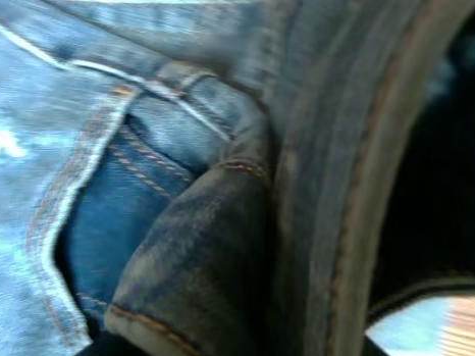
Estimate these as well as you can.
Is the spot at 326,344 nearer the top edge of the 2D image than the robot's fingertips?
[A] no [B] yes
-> [A] no
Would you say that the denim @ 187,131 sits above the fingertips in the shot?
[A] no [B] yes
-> [B] yes
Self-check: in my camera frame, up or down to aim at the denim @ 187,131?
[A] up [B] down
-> [A] up
